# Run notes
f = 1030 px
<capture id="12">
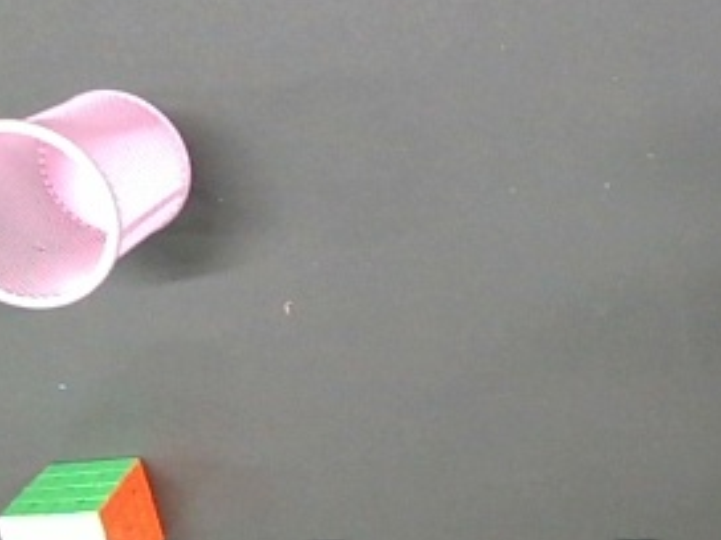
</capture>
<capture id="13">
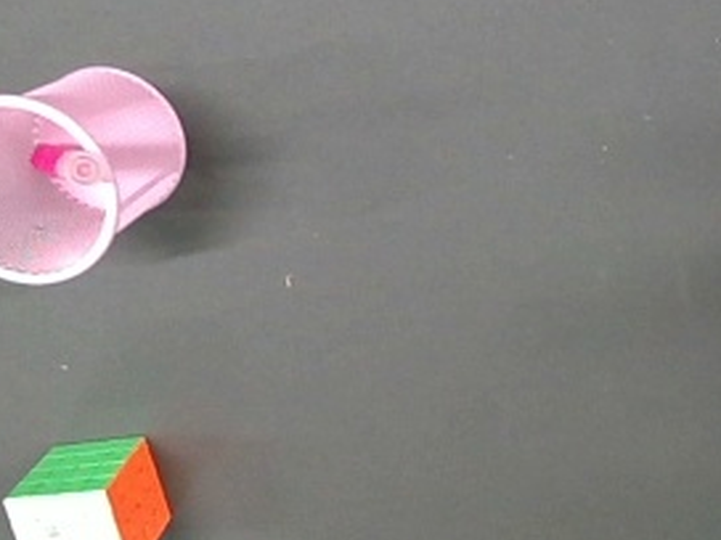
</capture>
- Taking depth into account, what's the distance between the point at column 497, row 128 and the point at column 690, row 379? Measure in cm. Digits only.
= 18.3
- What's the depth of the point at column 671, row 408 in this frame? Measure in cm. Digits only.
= 57.7
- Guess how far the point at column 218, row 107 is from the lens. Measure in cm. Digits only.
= 56.7
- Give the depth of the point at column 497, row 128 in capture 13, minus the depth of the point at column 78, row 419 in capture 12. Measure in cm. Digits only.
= -11.3
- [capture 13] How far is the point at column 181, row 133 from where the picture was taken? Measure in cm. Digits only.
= 57.5
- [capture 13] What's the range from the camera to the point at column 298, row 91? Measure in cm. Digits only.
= 55.5
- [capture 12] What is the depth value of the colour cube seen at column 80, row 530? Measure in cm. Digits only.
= 60.9
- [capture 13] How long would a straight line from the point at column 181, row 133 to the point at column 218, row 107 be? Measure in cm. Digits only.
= 2.6
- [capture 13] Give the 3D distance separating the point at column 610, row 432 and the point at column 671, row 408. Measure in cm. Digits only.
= 3.9
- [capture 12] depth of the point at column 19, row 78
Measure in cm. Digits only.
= 58.2
